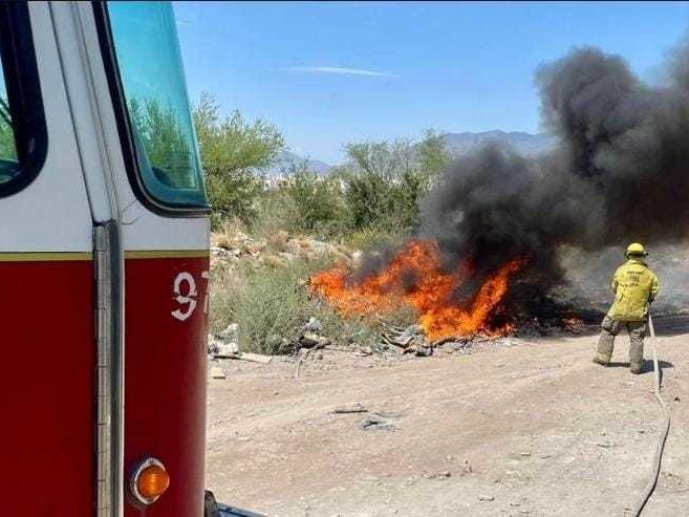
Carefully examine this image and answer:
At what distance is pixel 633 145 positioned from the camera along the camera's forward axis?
14.0m

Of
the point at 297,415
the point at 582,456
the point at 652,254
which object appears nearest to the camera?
the point at 582,456

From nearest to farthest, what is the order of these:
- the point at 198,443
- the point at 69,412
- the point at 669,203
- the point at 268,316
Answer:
the point at 69,412
the point at 198,443
the point at 268,316
the point at 669,203

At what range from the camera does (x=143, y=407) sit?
2.03 meters

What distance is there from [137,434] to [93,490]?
171mm

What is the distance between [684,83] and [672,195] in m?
2.24

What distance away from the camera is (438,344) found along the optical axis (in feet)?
38.6

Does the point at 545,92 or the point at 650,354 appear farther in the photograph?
the point at 545,92

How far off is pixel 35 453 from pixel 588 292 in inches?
671

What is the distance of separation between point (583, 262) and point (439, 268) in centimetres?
381

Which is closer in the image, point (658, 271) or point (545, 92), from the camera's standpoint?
point (545, 92)

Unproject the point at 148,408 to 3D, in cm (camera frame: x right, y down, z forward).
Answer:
(-52, 40, 204)

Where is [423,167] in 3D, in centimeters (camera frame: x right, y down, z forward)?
(260, -301, 2500)

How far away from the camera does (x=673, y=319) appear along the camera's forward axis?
14.0m

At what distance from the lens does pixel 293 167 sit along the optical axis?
84.9ft

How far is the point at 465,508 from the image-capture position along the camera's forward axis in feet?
16.1

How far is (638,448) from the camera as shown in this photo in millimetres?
6060

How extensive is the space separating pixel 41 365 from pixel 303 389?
266 inches

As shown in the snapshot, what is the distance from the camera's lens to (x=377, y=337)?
11.6m

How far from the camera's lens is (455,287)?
46.0 ft

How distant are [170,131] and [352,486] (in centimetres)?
374

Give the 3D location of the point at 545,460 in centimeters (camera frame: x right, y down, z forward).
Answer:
(156, 156, 582)

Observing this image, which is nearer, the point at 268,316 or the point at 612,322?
the point at 612,322
